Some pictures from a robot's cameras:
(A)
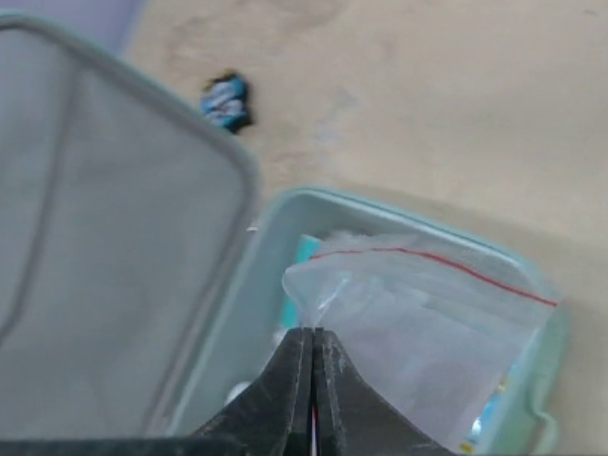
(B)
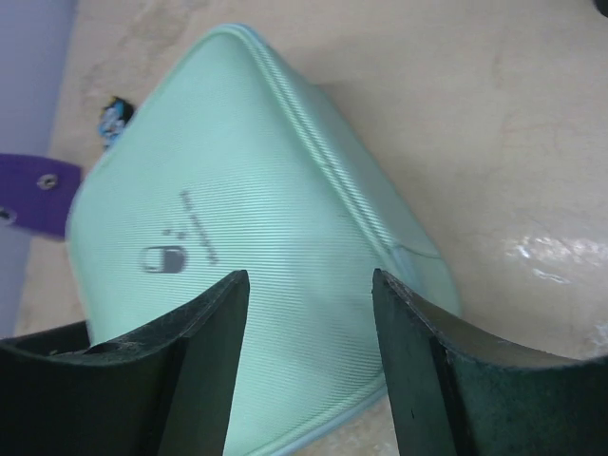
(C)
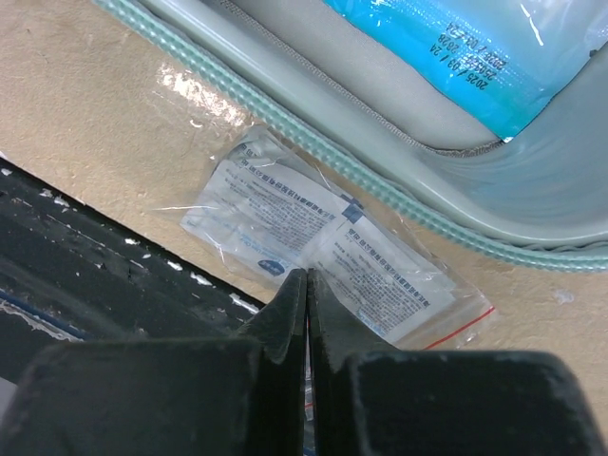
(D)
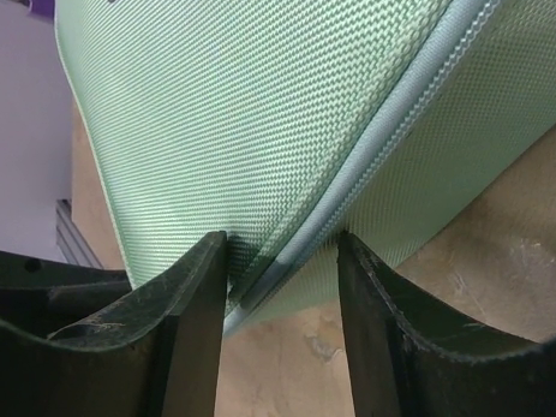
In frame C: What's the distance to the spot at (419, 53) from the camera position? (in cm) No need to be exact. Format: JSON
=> {"result_cm": 11}
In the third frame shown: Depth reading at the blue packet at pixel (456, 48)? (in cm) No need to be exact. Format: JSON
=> {"result_cm": 11}
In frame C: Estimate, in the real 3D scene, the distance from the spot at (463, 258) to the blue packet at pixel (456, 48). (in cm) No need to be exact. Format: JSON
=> {"result_cm": 8}
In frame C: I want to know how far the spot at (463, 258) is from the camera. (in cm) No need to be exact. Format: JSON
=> {"result_cm": 15}
